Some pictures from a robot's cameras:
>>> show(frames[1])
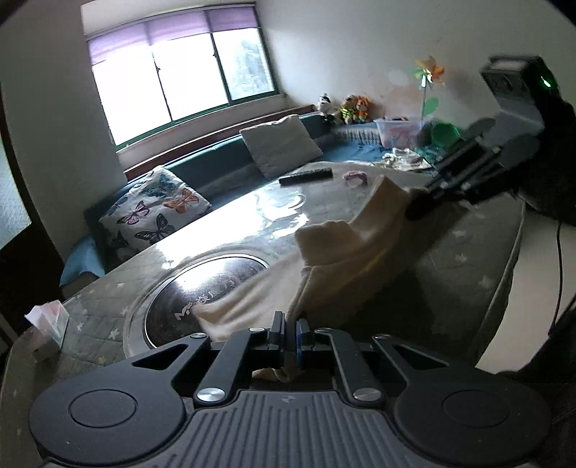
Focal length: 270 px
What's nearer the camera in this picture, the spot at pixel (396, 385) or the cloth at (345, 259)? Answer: the spot at pixel (396, 385)
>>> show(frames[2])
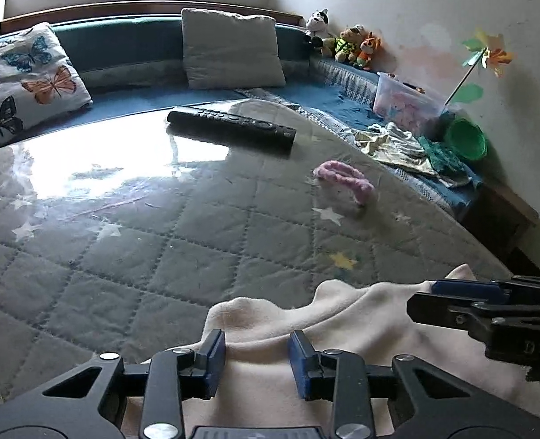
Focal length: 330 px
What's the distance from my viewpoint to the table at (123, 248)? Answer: 22.6 cm
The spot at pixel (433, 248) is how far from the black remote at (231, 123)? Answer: 27.4 cm
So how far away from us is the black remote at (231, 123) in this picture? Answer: 40.0 cm
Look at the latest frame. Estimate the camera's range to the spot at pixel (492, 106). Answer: 139.3 cm
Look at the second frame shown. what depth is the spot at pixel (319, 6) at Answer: 207.0 cm
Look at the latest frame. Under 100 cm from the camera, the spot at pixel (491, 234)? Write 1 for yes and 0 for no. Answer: 0
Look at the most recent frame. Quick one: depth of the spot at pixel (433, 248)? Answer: 30.8 cm
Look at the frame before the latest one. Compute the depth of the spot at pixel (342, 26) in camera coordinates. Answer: 176.6 cm
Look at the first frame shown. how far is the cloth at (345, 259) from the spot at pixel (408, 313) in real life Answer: 16.4 cm
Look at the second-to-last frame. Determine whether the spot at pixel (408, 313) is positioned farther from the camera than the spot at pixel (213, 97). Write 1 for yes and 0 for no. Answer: 0
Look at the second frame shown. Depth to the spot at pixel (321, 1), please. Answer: 204.4 cm
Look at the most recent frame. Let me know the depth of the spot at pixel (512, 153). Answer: 138.0 cm
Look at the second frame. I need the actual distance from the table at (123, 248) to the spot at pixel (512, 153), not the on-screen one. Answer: 184.5 cm
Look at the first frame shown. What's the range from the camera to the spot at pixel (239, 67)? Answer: 256.6 cm
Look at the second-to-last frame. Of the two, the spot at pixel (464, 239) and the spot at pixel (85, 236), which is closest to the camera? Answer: the spot at pixel (464, 239)
